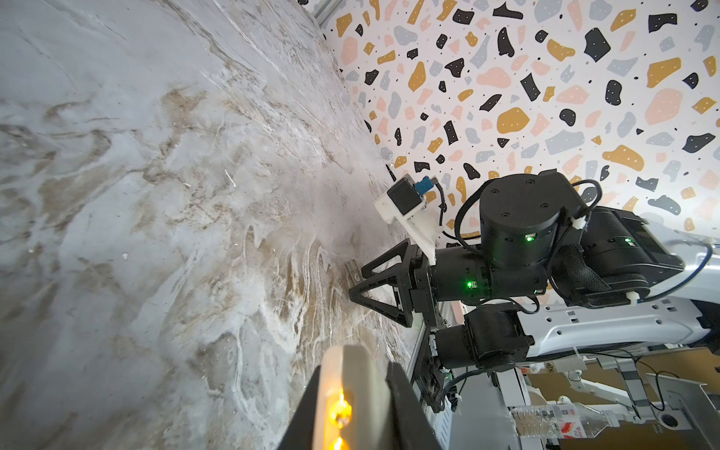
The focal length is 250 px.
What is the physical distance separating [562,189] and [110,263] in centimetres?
31.5

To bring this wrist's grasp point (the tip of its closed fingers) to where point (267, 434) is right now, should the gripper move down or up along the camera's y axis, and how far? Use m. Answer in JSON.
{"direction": "down", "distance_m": 0.085}

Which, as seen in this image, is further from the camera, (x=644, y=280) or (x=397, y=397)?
(x=644, y=280)

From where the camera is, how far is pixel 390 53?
25.95 inches

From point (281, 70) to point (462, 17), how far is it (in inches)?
18.44

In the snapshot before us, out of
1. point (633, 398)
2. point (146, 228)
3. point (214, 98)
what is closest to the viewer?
point (146, 228)

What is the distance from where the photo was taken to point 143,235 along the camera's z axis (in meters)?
0.170

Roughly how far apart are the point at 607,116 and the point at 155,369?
82.9 centimetres

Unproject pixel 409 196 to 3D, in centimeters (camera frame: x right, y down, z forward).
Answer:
(5.8, -3.9, 26.6)

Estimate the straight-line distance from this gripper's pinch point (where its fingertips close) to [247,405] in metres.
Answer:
0.133

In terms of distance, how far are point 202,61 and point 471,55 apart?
595 millimetres

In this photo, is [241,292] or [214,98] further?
[214,98]

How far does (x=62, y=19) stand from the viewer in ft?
0.590

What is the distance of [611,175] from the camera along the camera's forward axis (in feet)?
1.841

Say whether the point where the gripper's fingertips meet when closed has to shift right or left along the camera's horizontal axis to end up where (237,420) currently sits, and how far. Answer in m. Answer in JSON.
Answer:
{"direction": "left", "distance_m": 0.080}

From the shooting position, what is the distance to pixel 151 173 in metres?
0.188

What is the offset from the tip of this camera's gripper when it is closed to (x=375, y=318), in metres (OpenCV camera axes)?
(0.030, 0.058, 0.262)

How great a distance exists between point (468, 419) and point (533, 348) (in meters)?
0.216

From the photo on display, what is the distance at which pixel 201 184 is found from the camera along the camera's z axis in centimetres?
21.8

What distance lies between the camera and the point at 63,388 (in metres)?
0.120

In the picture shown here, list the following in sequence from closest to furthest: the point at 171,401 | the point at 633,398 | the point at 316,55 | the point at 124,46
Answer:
the point at 171,401 < the point at 124,46 < the point at 316,55 < the point at 633,398

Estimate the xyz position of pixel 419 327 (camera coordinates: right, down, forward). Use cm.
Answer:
(11.8, 15.6, 46.1)

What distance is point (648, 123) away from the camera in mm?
522

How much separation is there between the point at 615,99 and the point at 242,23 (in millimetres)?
729

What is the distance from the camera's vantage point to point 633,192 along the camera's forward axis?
1.816 feet

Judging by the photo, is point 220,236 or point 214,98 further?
point 214,98

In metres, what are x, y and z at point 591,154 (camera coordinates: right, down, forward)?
(0.530, -0.172, 0.566)
